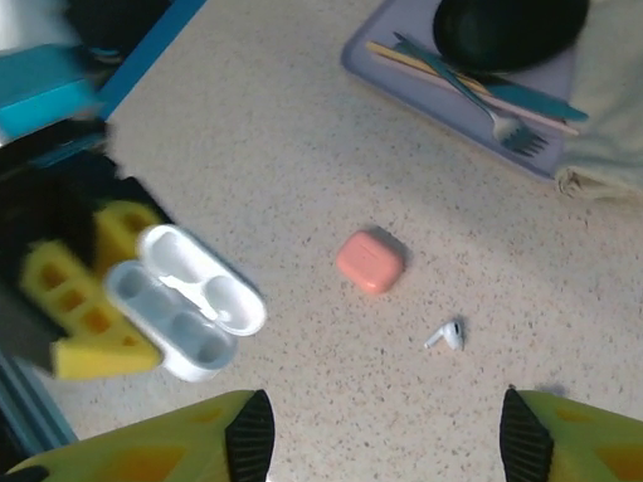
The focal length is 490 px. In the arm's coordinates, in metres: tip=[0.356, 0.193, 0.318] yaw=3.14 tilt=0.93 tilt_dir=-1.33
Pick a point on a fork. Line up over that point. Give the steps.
Fork: pixel (511, 132)
Spot straight below the gripper: (514, 446)
Error right in the picture: about 0.030 m
Error up in the picture: about 0.260 m
Picture right, in the arm's axes = (cos(yaw), sin(yaw)) = (cos(3.14), sin(3.14)) = (-1.000, 0.002)
Picture up, in the arm's axes = (-sin(yaw), cos(yaw)) = (-0.002, -1.000)
Move = error right * picture right + error up * picture up = 0.030 * (-1.000, 0.002) + 0.260 * (-0.002, -1.000) = (-0.031, -0.260) m
Target = tip + move = (0.356, 0.193) + (-0.031, -0.260) = (0.325, -0.067) m
Distance to move = sqrt((-0.031)^2 + (-0.260)^2) = 0.262 m
Lined up before moving (within 0.02 m)? 0.262 >= 0.02, so no
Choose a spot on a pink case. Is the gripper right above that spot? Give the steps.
Pink case: pixel (369, 263)
Spot straight below the gripper: (514, 446)
Error right in the picture: about -0.104 m
Error up in the picture: about 0.149 m
Picture right, in the arm's axes = (cos(yaw), sin(yaw)) = (cos(3.14), sin(3.14)) = (-1.000, 0.002)
Picture up, in the arm's axes = (-sin(yaw), cos(yaw)) = (-0.002, -1.000)
Move = error right * picture right + error up * picture up = -0.104 * (-1.000, 0.002) + 0.149 * (-0.002, -1.000) = (0.104, -0.149) m
Target = tip + move = (0.356, 0.193) + (0.104, -0.149) = (0.460, 0.044) m
Distance to move = sqrt(0.104^2 + (-0.149)^2) = 0.182 m
Lined up (within 0.02 m)? 0.182 >= 0.02, so no
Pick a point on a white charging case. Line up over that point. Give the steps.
White charging case: pixel (181, 296)
Spot straight below the gripper: (514, 446)
Error right in the picture: about -0.108 m
Error up in the picture: about 0.054 m
Picture right, in the arm's axes = (cos(yaw), sin(yaw)) = (cos(3.14), sin(3.14)) = (-1.000, 0.002)
Picture up, in the arm's axes = (-sin(yaw), cos(yaw)) = (-0.002, -1.000)
Move = error right * picture right + error up * picture up = -0.108 * (-1.000, 0.002) + 0.054 * (-0.002, -1.000) = (0.108, -0.054) m
Target = tip + move = (0.356, 0.193) + (0.108, -0.054) = (0.464, 0.139) m
Distance to move = sqrt(0.108^2 + (-0.054)^2) = 0.121 m
Lined up before moving (within 0.02 m)? 0.121 >= 0.02, so no
